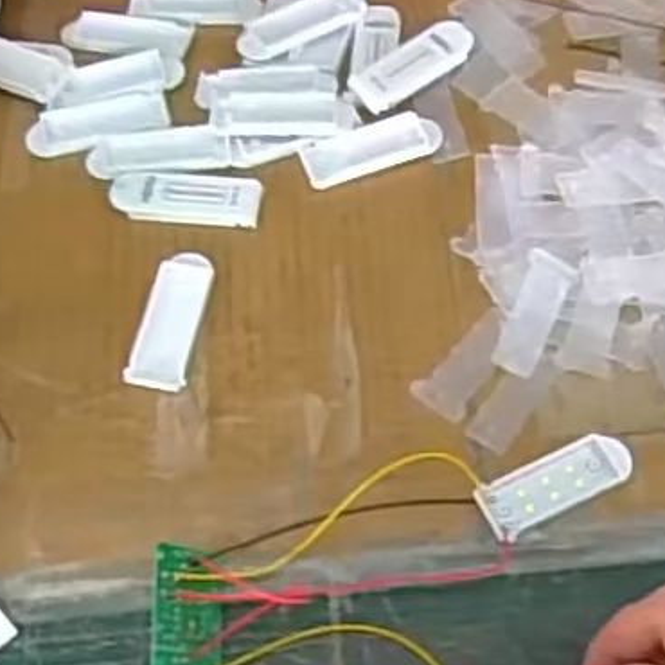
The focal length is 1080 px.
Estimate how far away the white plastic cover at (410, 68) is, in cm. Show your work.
Endpoints: (357, 102), (470, 31)
Actual size ≈ 5.7 cm
Size in pixels = sqrt((470 - 357)^2 + (102 - 31)^2) = 133 px
Distance = focal length * actual size / size in pixels = 1080 * 5.7 / 133 = 46.3 cm
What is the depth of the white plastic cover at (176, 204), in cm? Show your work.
Endpoints: (108, 193), (261, 205)
Actual size ≈ 6.1 cm
Size in pixels = sqrt((261 - 108)^2 + (205 - 193)^2) = 153 px
Distance = focal length * actual size / size in pixels = 1080 * 6.1 / 153 = 43.1 cm
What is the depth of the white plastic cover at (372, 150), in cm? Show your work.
Endpoints: (303, 170), (439, 127)
Actual size ≈ 5.8 cm
Size in pixels = sqrt((439 - 303)^2 + (170 - 127)^2) = 143 px
Distance = focal length * actual size / size in pixels = 1080 * 5.8 / 143 = 43.8 cm
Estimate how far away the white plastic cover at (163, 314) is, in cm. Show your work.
Endpoints: (188, 252), (150, 390)
Actual size ≈ 5.4 cm
Size in pixels = sqrt((188 - 150)^2 + (390 - 252)^2) = 143 px
Distance = focal length * actual size / size in pixels = 1080 * 5.4 / 143 = 40.8 cm
